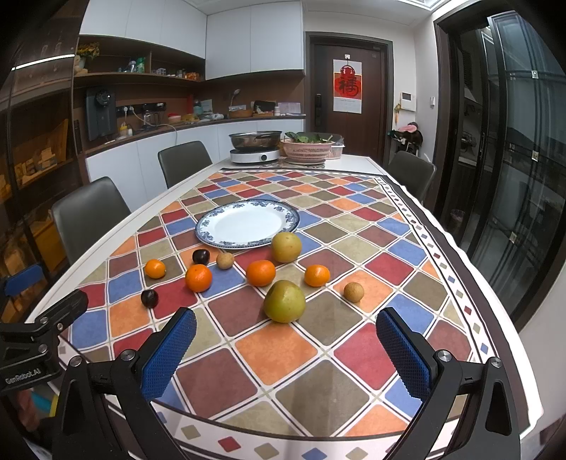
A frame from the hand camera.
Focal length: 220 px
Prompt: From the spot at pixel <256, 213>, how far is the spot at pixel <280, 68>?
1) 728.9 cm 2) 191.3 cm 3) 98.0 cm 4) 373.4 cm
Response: 2)

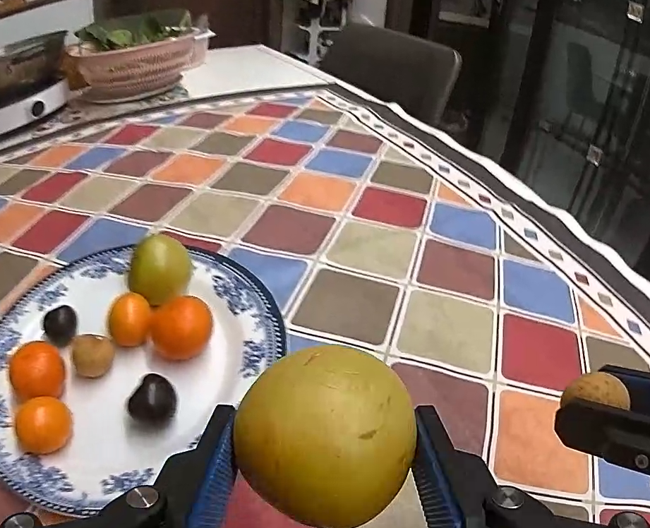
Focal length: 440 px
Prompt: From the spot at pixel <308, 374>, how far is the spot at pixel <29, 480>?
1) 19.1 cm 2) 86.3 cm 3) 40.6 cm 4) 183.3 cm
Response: 1)

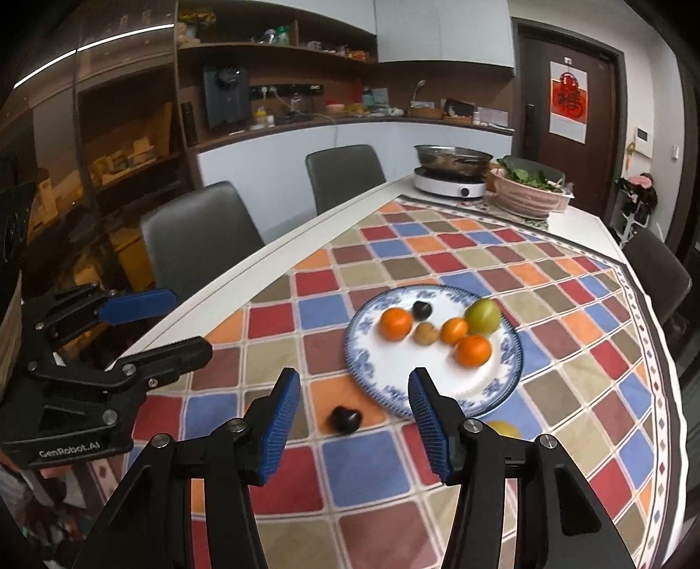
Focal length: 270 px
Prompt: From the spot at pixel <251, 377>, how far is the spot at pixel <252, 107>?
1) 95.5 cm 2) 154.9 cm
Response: 2)

